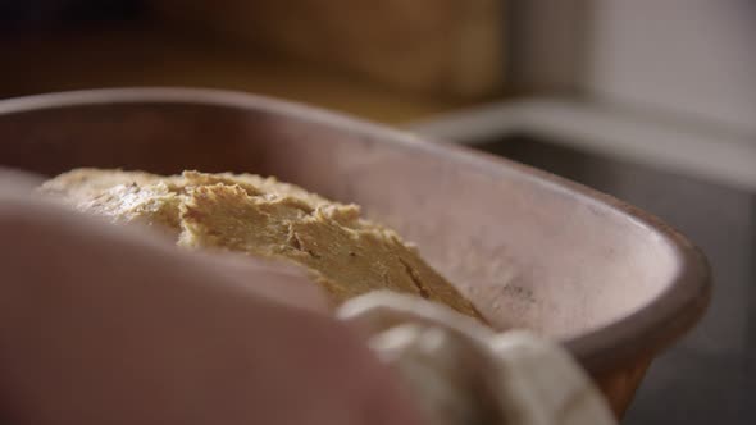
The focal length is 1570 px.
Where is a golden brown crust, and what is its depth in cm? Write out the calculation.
Location: (264, 227)
Edge pixels: (49, 181), (476, 311)
Span in pixels = √((476 - 49)² + (311 - 181)²) = 446 px
Actual span ≈ 18.0 cm
Depth = focal length · actual span / span in pixels = 1570 · 18.0 / 446 = 63.4 cm
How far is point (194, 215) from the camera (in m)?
0.596
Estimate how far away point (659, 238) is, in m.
0.594
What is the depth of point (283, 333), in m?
0.442
